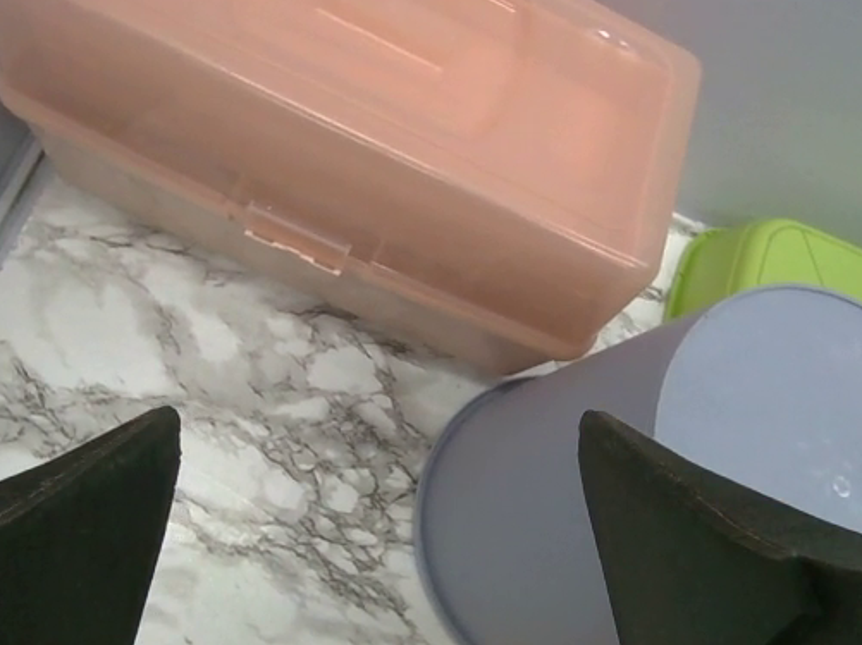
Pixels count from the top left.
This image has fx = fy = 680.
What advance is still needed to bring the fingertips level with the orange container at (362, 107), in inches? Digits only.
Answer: 9.9
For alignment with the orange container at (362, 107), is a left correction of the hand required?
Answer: Yep
